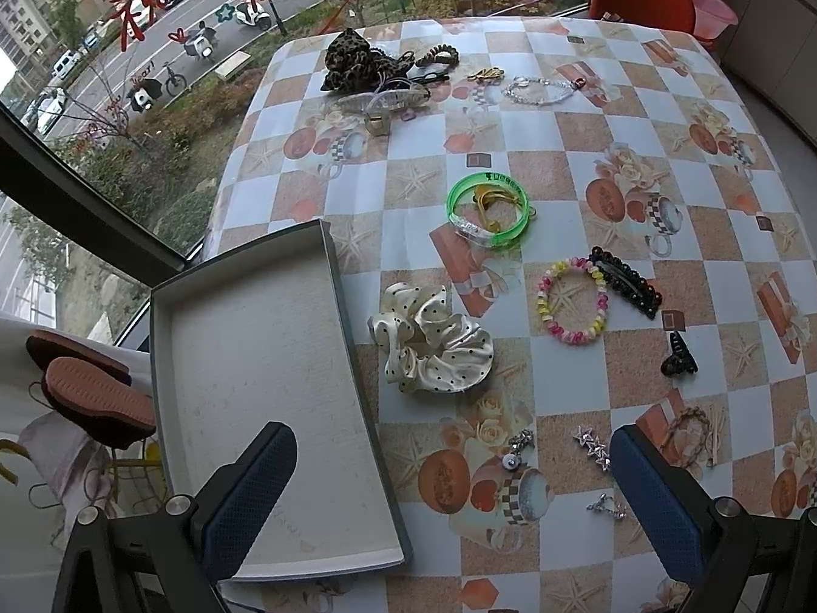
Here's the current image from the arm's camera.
Query: Distance of the black beaded clip seen at (623, 279) from the lens, in cm?
Result: roughly 31.1 centimetres
Query: Distance of the cream scrunchie from the lens, in cm?
Result: roughly 29.5 centimetres
Query: Quick one: is the cream scrunchie under 5 centimetres wide? (yes/no)
Result: no
